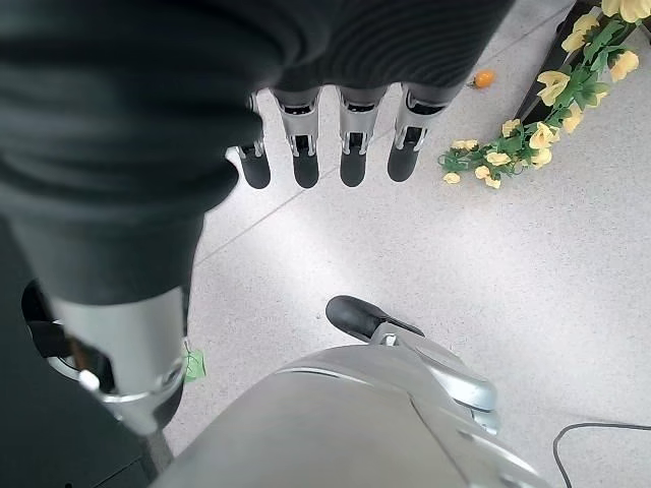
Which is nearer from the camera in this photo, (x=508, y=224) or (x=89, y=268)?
(x=89, y=268)

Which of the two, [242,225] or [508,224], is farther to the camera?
[242,225]

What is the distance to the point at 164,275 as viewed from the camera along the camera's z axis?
6.4 centimetres

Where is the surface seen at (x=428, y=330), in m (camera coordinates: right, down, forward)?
(0.214, 0.130, 0.581)

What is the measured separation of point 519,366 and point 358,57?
0.625 meters

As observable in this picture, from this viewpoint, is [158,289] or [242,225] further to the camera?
[242,225]

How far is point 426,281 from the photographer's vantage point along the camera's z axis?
59.6cm

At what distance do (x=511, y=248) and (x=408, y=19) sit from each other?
0.618m

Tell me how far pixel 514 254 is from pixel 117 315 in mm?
651

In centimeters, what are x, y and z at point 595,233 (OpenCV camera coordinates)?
(49.3, -4.4, 55.6)

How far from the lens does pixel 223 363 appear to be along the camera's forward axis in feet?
2.100

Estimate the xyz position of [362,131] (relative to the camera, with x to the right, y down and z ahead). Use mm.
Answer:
(25, -62, 156)

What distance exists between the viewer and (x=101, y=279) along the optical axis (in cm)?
5.8

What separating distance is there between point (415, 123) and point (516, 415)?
23.31 inches

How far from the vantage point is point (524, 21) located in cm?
63.7

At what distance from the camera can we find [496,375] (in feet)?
1.804

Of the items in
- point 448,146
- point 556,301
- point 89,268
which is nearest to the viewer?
point 89,268

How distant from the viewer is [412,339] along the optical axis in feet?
1.124

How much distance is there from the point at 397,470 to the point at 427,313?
0.517 metres

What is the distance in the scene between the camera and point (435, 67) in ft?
0.265

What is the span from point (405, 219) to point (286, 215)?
0.787 ft

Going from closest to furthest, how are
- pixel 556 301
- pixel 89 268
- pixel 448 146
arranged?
pixel 89 268 → pixel 556 301 → pixel 448 146

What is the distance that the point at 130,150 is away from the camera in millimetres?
48
